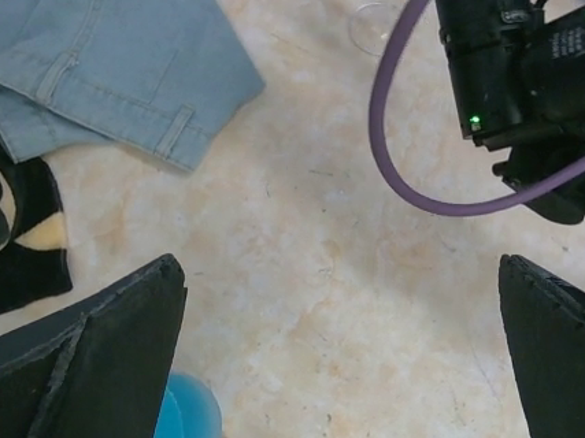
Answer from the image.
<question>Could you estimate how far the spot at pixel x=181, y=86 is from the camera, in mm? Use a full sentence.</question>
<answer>The range from the camera to the spot at pixel x=181, y=86 is 528 mm.</answer>
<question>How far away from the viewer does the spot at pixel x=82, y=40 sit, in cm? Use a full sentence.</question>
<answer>In this image, the depth of the spot at pixel x=82, y=40 is roughly 53.1 cm.</answer>
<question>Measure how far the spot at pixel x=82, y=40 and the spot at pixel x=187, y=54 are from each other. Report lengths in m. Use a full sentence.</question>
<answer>From the spot at pixel x=82, y=40 to the spot at pixel x=187, y=54 it is 0.099 m.</answer>
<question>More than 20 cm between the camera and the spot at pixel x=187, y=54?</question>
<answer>yes</answer>
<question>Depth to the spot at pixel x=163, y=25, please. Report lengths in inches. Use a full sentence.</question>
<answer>The depth of the spot at pixel x=163, y=25 is 21.3 in.</answer>
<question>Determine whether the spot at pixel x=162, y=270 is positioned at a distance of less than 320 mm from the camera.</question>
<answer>yes</answer>
